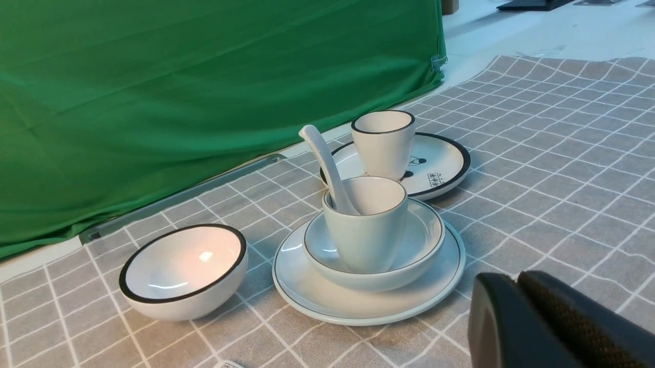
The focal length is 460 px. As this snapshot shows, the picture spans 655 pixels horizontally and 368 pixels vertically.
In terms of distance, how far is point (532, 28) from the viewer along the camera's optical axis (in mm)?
1174

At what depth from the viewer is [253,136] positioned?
27.66 inches

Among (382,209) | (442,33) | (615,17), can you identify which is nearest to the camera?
(382,209)

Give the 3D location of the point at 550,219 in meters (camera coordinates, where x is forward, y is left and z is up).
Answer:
(0.478, -0.228, -0.031)

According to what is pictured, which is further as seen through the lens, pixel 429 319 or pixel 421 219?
pixel 421 219

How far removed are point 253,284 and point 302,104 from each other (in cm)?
36.8

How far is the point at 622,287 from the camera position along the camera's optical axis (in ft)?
1.254

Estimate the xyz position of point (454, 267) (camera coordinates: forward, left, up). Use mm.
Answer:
(409, -111, -69)

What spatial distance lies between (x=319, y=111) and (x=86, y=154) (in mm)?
351

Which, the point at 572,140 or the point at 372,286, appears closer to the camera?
the point at 372,286

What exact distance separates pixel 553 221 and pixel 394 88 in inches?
17.19

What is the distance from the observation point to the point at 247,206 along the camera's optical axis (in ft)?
1.929

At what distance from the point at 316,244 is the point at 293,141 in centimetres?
34.6

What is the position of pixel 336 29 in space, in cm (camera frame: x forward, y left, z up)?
(73.8, -1.3, 25.5)

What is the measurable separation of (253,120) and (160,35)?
17.4 centimetres

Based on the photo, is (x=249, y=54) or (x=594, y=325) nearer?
(x=594, y=325)

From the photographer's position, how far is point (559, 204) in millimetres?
499

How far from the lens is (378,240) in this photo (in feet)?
1.260

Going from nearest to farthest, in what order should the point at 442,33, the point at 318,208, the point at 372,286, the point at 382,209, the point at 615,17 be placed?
the point at 372,286 → the point at 382,209 → the point at 318,208 → the point at 442,33 → the point at 615,17

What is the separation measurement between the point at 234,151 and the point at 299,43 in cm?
19.4

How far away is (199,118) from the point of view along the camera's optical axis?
2.130 feet

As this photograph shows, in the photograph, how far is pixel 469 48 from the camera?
1098 mm

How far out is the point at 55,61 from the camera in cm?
53.5
